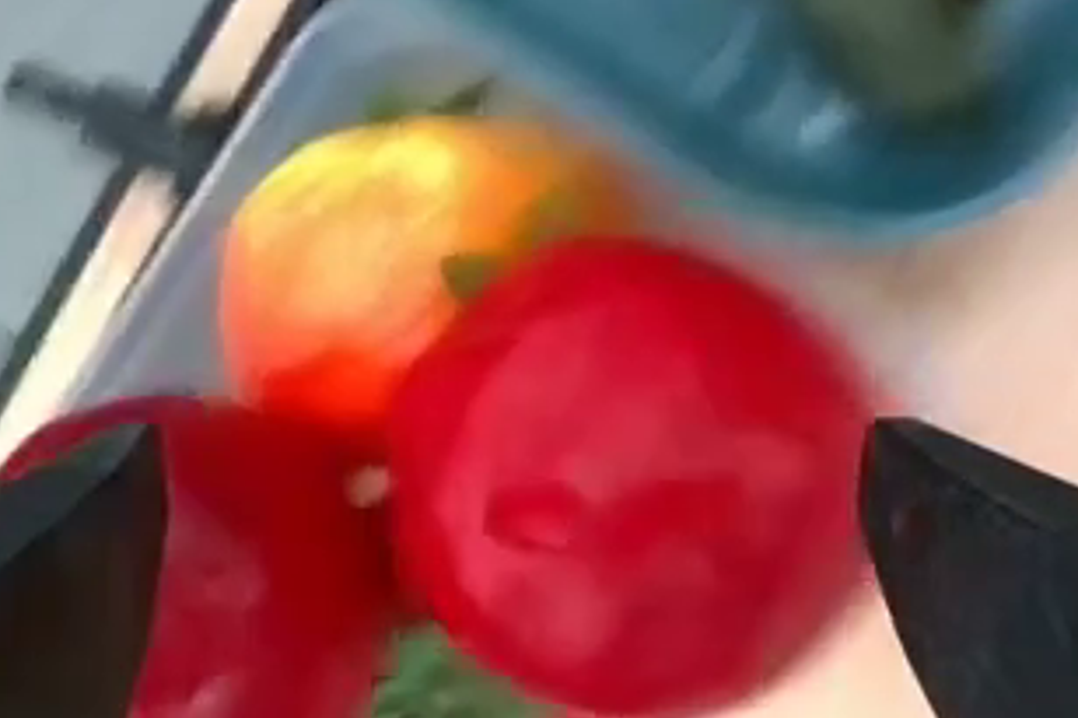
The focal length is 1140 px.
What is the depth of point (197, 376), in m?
0.229
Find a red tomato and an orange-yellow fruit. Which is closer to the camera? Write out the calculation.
Red tomato: pixel (628, 411), depth: about 15.2 cm
Orange-yellow fruit: pixel (411, 194), depth: about 18.5 cm
Comparison: 15.2 < 18.5
Closer to the camera: red tomato
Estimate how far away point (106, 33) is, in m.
1.282
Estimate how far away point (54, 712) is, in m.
0.081
